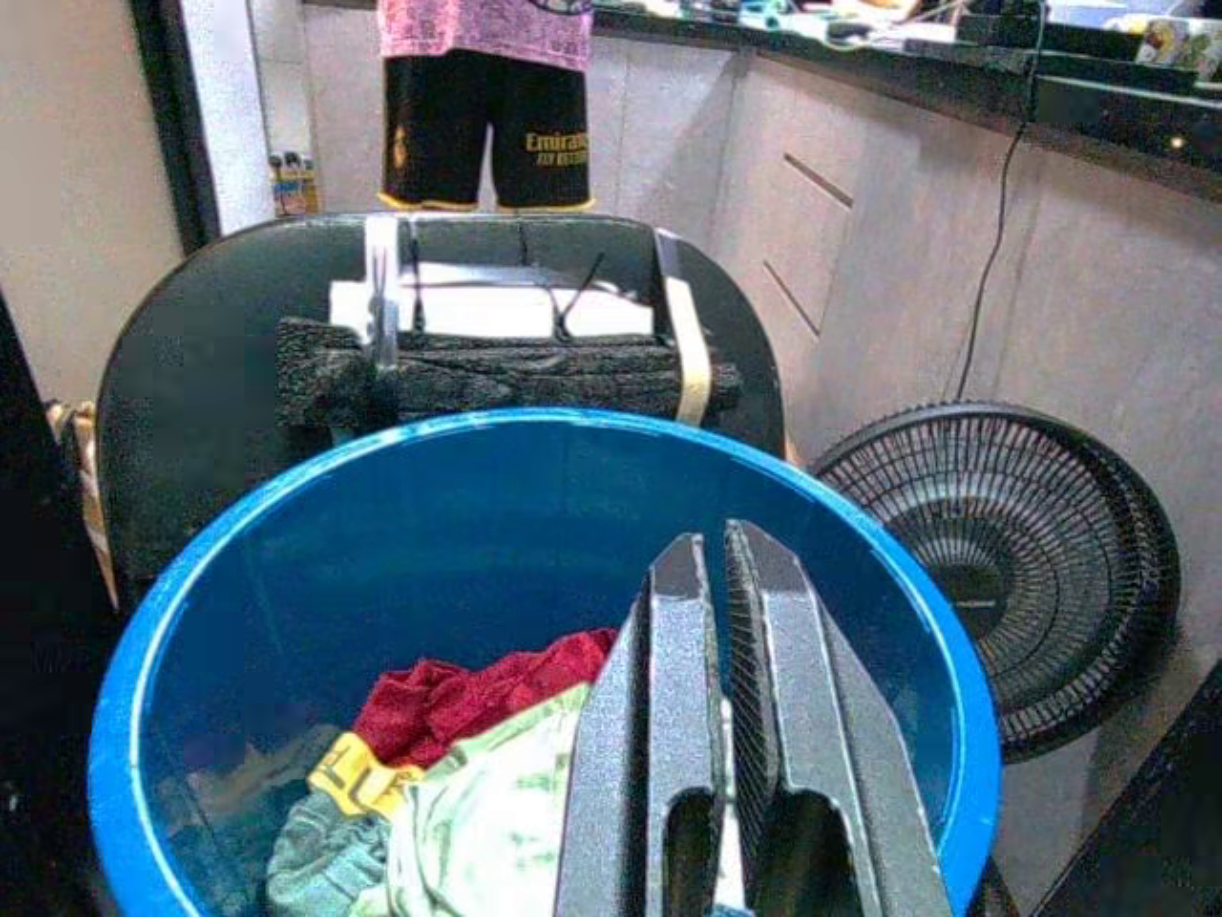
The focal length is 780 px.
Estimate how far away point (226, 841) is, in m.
0.30
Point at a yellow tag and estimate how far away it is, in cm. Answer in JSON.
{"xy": [350, 774], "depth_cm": 39.0}
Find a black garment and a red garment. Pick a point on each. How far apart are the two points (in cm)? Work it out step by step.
Black garment: at (443, 100), depth ~ 113.5 cm
Red garment: at (422, 707), depth ~ 41.9 cm
Difference across the image ~ 67.9 cm
Depth difference = 113.5 - 41.9 = 71.6 cm
Straight-line distance = sqrt(difference across the image**2 + depth difference**2) = sqrt(67.9**2 + 71.6**2) = 98.7 cm
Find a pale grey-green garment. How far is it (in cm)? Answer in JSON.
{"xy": [472, 849], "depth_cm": 32.9}
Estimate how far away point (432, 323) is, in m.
0.43
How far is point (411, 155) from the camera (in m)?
1.17
